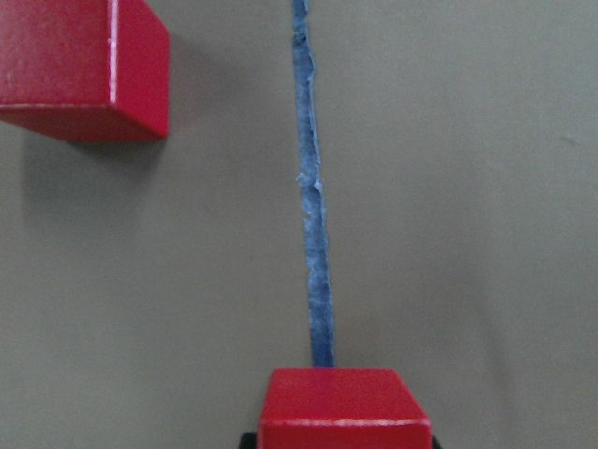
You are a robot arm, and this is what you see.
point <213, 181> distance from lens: 18.8 cm
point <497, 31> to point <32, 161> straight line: 21.0 cm
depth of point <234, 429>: 18.7 cm
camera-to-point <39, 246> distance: 19.3 cm
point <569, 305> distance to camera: 17.9 cm
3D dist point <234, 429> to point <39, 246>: 11.8 cm
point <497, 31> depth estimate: 18.1 cm
